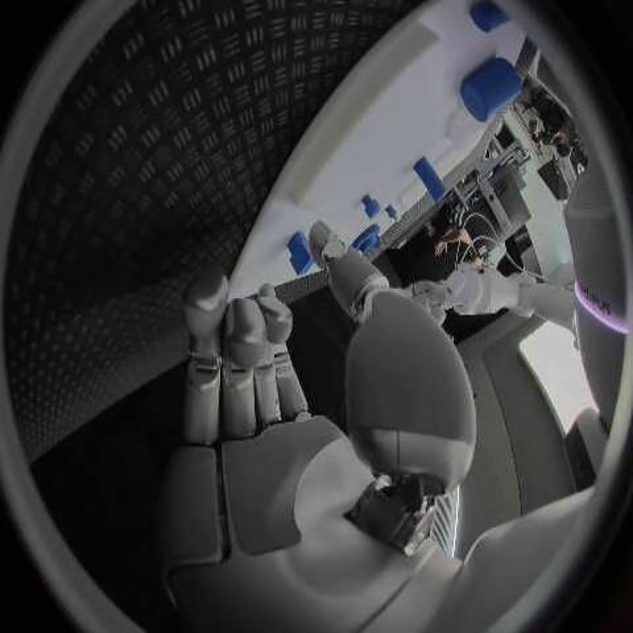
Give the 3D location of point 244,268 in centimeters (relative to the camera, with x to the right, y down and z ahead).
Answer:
(-5.4, -3.1, 13.6)

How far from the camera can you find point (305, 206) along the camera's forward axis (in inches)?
3.67

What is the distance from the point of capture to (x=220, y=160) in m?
0.060

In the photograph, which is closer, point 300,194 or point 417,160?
point 300,194

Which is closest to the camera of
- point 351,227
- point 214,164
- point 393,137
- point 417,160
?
point 214,164

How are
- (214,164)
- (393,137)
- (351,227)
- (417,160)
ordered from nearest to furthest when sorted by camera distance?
1. (214,164)
2. (393,137)
3. (417,160)
4. (351,227)

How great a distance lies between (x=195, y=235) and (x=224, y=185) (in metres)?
0.028

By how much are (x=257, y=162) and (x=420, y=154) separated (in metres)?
0.141

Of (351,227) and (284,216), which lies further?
(351,227)

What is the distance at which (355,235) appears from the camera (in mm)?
264

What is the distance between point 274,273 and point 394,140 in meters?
0.151

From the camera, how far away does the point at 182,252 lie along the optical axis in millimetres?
83

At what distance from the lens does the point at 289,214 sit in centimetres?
11.4

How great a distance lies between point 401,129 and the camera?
7.6cm

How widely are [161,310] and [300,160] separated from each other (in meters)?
0.122

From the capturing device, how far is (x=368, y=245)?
11.21 inches

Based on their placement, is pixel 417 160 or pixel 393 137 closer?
pixel 393 137

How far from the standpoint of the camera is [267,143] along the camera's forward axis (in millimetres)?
67

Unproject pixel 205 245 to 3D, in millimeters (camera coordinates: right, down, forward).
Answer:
(-64, -34, 93)

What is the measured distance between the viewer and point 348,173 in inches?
3.58

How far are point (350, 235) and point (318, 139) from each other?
0.602ft

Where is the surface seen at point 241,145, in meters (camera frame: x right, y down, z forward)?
(-0.030, -0.059, 0.061)

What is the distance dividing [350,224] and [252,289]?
0.133 m
